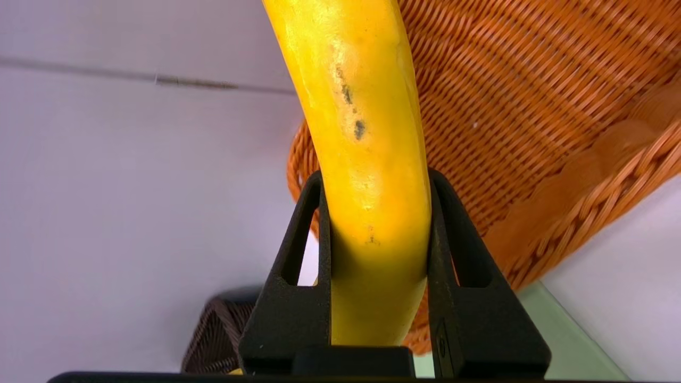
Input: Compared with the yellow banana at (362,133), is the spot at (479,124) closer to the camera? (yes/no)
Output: no
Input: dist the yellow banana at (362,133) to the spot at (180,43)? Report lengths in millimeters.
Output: 173 millimeters
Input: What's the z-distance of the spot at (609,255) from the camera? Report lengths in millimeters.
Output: 218 millimeters
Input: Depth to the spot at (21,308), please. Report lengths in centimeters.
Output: 30 centimeters
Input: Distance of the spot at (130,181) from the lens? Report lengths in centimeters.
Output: 26 centimeters
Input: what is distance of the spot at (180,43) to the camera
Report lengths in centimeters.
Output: 20 centimeters
